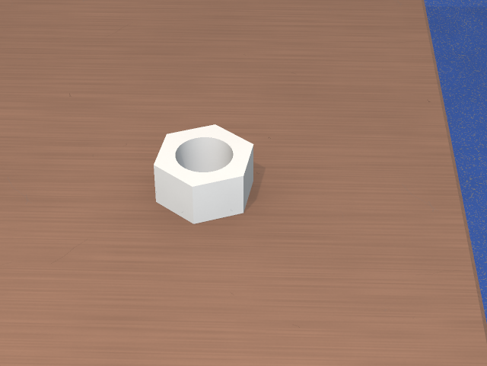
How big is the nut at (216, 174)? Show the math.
Physical span ≈ 4.3 cm
Edges: (154, 174), (253, 174)
Span in pixels = 253 - 154 = 99 px
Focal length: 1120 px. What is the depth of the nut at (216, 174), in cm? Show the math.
Distance from the camera = focal length * physical span / span in pixels = 1120 * 4.3 / 99 = 48.6 cm
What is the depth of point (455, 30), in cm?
212.0
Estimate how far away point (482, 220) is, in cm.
169.0
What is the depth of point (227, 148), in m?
0.482
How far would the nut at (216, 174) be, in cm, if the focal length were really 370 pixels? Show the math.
Distance from the camera = focal length * physical span / span in pixels = 370 * 4.3 / 99 = 16.1 cm
